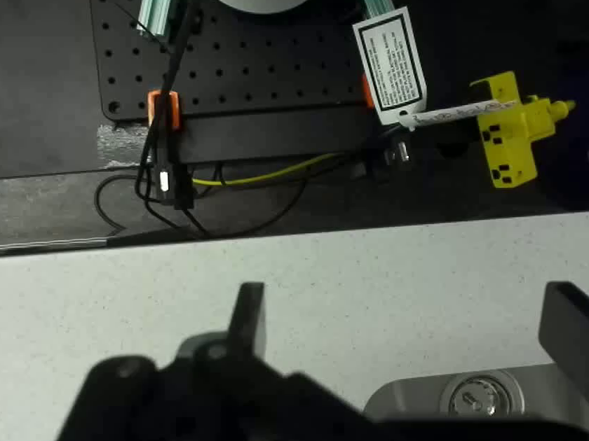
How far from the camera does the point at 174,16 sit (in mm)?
517

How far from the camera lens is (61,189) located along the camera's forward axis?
4.922 feet

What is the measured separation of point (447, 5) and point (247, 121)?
24.1cm

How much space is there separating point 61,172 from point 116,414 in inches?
19.49

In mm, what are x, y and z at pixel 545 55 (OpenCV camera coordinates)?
(267, -175, 547)

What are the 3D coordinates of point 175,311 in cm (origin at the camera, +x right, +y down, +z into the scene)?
(-11.7, 8.9, 50.5)

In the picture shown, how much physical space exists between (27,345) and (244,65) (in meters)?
0.35

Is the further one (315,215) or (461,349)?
(315,215)

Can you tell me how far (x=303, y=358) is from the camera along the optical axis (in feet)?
1.68

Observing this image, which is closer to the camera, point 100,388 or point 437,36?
point 100,388

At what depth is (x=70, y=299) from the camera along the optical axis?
499mm

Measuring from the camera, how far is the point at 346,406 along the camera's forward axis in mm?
90

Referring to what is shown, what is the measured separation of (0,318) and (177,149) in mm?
235

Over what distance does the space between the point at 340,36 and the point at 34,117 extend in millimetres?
322

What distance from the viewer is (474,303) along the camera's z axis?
52.2cm

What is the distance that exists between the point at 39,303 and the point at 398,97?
0.40 meters

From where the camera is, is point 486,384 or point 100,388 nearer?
point 100,388

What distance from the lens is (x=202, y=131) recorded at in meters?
0.53

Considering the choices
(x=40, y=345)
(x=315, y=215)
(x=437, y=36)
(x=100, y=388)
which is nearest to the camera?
(x=100, y=388)

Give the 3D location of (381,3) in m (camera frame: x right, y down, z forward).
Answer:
(0.088, -0.218, 0.521)

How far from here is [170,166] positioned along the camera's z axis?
498 millimetres

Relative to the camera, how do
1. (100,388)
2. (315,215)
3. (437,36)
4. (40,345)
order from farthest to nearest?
(315,215) > (437,36) > (40,345) > (100,388)

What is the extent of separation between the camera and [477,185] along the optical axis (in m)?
1.53
